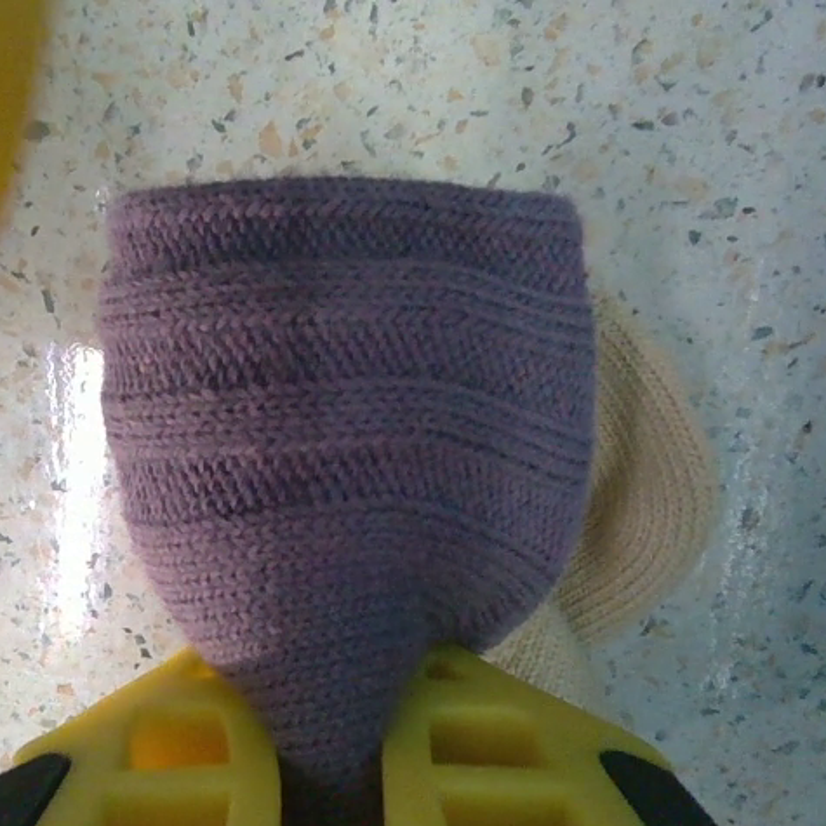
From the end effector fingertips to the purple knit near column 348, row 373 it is 4.8 cm.
